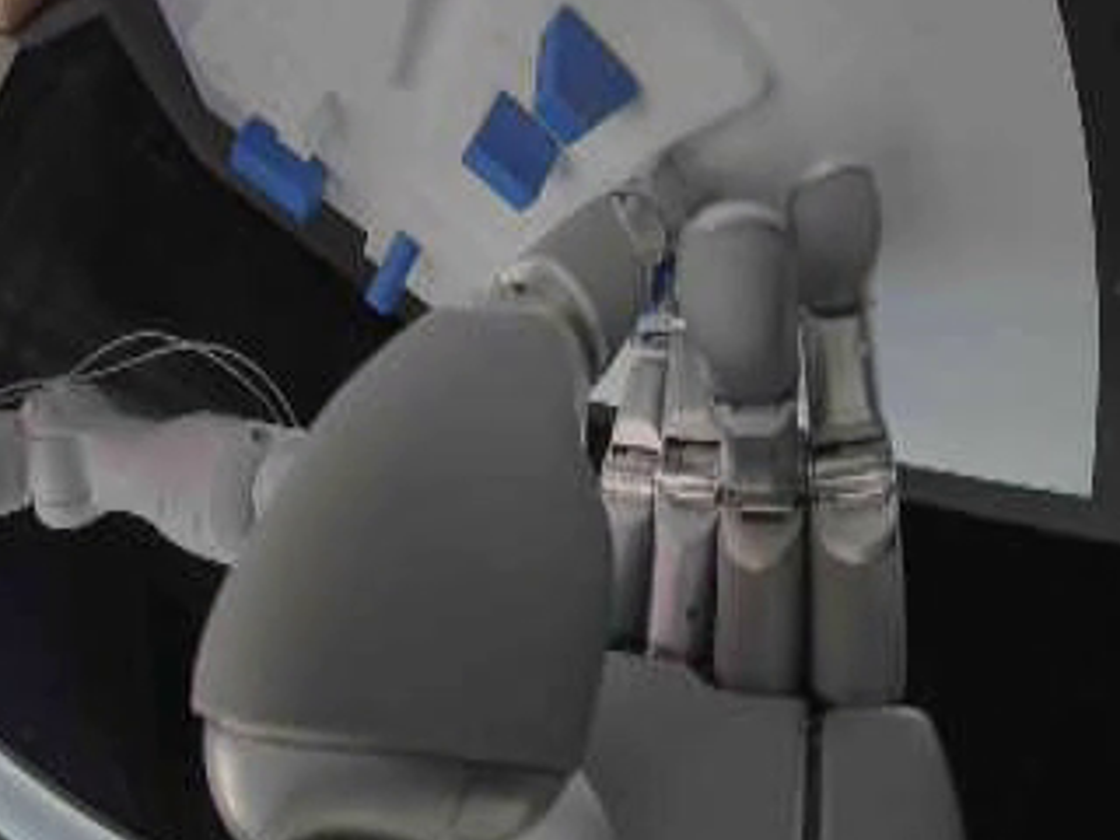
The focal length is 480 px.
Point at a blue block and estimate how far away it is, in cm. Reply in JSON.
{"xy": [582, 82], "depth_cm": 8.5}
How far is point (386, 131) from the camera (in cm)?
18.8
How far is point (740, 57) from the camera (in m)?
0.077
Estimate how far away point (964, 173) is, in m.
0.070
